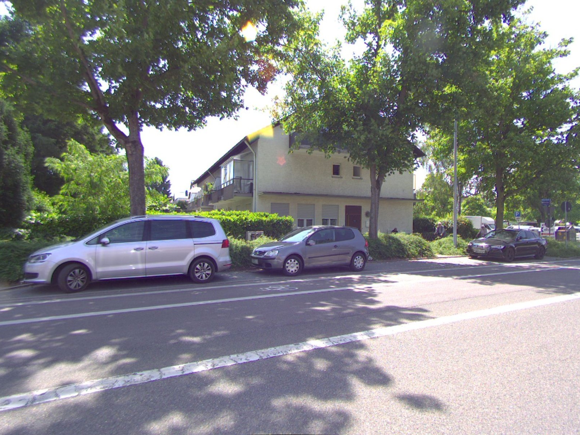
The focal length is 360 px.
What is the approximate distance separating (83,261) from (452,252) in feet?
52.1

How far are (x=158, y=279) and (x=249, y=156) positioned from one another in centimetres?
1536

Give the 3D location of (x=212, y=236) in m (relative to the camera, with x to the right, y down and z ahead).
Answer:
(-2.06, 0.49, 9.49)

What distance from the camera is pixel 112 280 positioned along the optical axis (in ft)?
29.8

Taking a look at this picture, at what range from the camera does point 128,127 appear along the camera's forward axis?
1150 centimetres

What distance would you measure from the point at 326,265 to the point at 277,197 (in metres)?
10.7

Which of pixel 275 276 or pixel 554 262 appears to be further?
pixel 554 262

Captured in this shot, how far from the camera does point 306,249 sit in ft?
36.1

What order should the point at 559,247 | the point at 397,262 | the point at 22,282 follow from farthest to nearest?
the point at 559,247 → the point at 397,262 → the point at 22,282

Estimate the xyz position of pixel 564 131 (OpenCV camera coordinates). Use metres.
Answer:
(15.98, -4.81, 20.80)

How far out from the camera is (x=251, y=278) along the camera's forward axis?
31.9 ft

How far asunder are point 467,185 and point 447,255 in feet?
44.9

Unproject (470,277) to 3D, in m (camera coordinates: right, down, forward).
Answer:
(4.98, 1.58, 9.84)

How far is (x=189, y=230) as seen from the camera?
9205 millimetres

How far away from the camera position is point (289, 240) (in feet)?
35.7

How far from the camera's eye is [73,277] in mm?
7946

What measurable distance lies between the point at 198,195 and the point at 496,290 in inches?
1287

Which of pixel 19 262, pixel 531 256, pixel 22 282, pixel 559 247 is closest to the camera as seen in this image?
pixel 22 282

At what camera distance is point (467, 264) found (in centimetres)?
1366

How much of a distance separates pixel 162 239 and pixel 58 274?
2257mm

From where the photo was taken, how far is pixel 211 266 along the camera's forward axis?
9480 mm

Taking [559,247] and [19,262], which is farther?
[559,247]

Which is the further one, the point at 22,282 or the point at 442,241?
the point at 442,241
